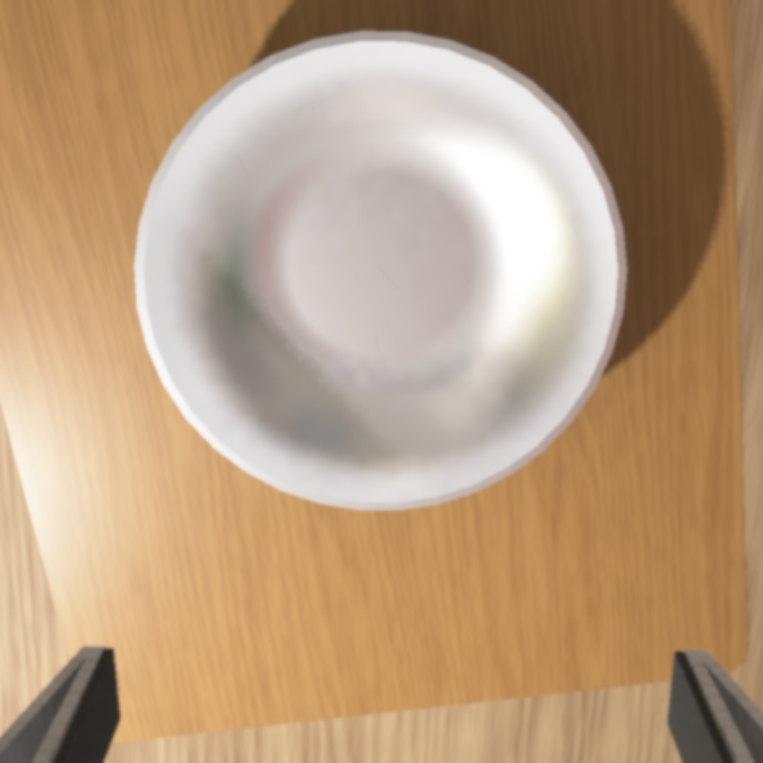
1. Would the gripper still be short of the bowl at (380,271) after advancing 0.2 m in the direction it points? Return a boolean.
True
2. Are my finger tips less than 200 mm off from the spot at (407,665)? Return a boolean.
False
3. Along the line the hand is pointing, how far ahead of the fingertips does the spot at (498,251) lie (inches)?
10.1
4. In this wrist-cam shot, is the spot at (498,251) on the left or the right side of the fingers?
right
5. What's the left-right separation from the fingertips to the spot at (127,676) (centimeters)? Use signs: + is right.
-11.1
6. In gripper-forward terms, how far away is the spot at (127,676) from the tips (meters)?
0.258
